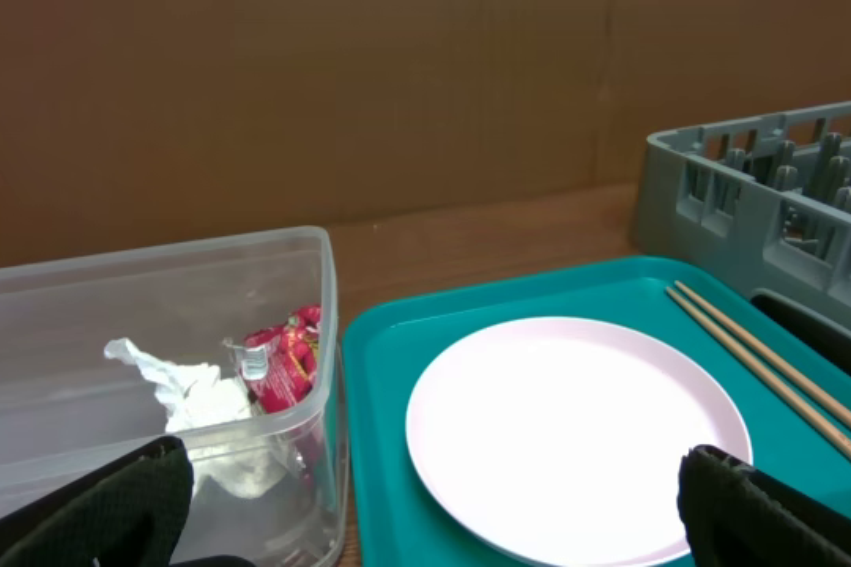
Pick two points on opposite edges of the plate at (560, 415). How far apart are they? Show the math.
True size ≈ 17.9 cm
Edge pixels: (408, 442), (749, 442)
Size in the image = 749 − 408 = 341 px
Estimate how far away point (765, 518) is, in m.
0.072
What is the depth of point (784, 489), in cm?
7.4
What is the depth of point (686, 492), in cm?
9.4
